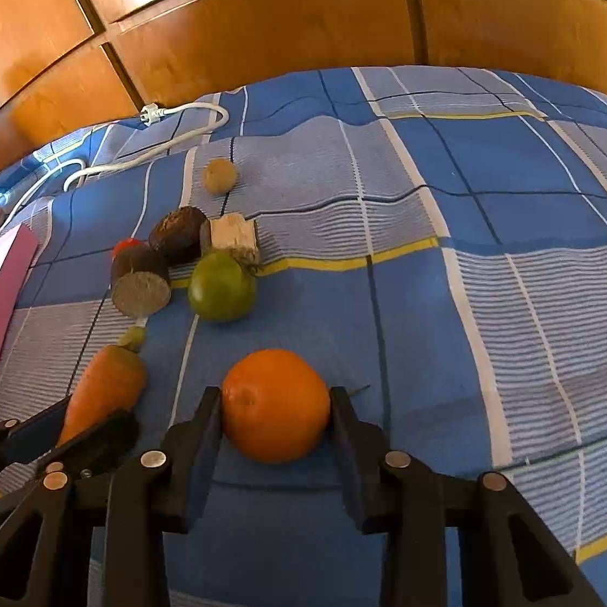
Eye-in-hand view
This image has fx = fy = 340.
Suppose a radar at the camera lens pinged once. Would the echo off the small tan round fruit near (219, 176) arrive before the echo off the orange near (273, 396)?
No
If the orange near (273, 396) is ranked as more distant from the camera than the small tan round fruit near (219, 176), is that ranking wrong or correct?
Wrong
